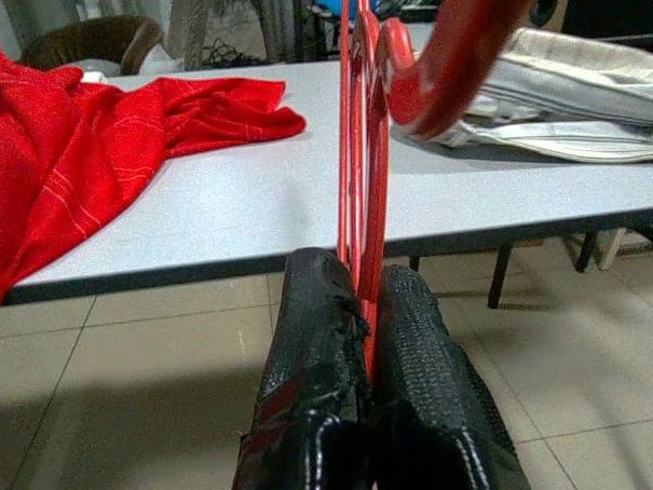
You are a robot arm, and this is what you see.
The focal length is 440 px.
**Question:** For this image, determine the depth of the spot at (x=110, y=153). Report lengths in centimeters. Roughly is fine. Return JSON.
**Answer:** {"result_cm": 40}

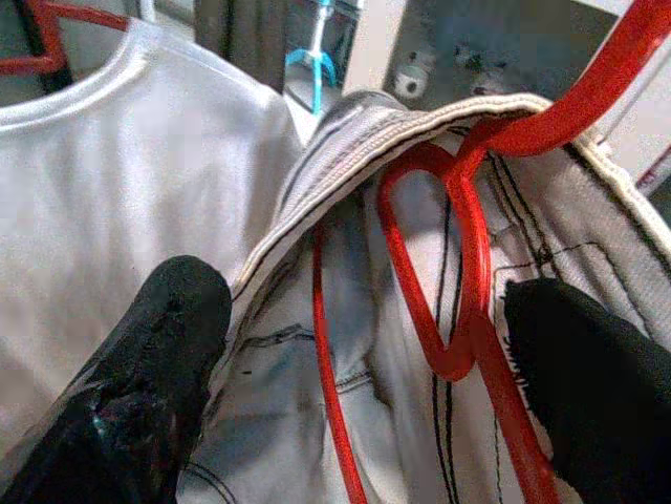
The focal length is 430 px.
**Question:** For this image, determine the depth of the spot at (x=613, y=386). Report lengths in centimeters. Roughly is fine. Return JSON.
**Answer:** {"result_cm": 7}

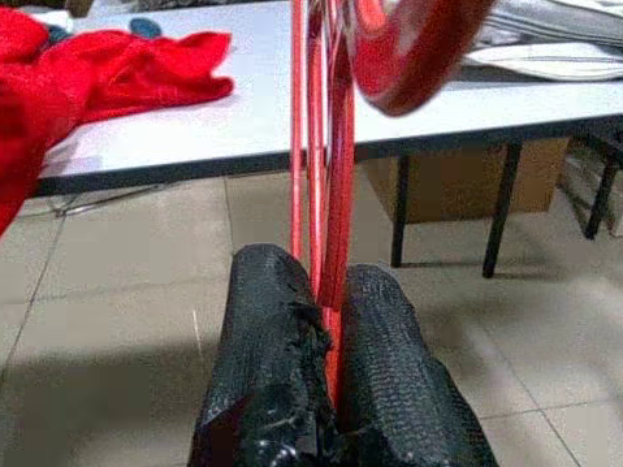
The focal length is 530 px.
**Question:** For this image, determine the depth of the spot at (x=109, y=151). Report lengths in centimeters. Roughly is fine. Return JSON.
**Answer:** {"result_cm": 41}

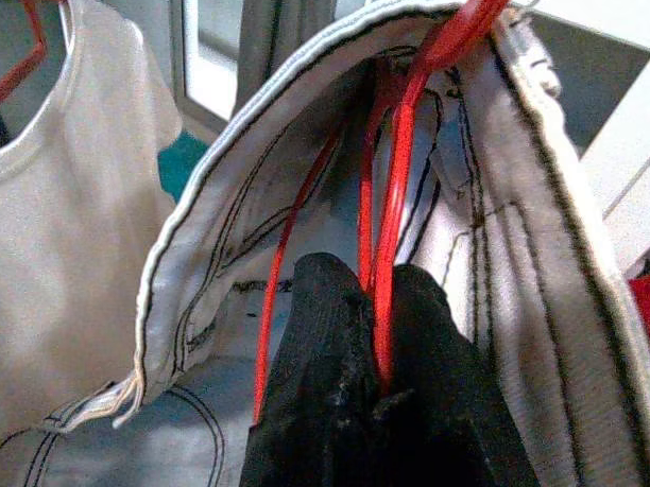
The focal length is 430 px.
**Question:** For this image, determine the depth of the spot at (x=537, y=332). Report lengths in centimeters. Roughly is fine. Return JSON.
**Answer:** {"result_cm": 7}

